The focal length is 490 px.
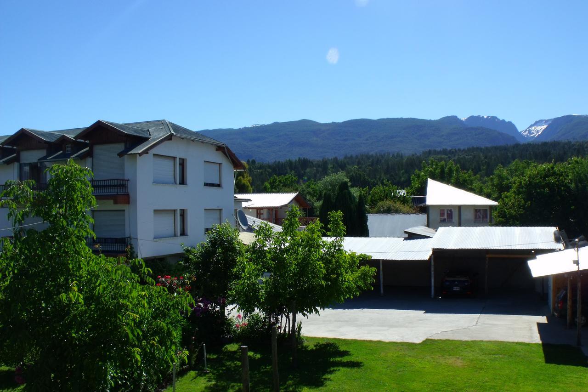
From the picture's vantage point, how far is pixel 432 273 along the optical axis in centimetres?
2453

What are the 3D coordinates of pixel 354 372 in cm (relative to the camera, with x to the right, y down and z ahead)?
(158, 461, 1287)

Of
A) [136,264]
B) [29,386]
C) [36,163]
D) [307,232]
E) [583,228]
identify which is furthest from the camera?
[583,228]

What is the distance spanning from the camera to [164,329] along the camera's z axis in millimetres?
6680

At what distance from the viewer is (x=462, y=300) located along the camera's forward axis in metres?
23.7

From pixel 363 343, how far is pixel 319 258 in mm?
4327

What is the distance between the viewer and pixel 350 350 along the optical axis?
15.2 meters

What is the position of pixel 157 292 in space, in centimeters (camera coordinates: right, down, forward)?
(-202, 142, 728)

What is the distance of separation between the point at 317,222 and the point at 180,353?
4.95 metres

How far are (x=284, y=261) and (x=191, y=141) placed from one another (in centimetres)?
1735

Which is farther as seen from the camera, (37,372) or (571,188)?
(571,188)

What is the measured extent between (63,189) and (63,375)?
93.6 inches

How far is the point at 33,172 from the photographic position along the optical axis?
27703mm

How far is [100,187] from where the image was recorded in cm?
2475

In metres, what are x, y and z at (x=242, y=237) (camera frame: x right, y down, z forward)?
(-2.99, 2.44, 28.62)

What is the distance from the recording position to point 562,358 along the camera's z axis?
13250mm

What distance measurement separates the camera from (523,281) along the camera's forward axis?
1075 inches

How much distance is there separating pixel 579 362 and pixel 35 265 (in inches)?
516

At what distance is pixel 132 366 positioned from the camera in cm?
636

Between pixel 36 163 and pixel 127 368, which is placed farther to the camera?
pixel 36 163

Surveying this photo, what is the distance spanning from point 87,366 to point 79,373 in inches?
6.8

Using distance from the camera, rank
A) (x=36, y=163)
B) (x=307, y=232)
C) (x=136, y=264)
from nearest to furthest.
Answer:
(x=136, y=264) < (x=307, y=232) < (x=36, y=163)

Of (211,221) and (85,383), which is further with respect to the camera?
(211,221)
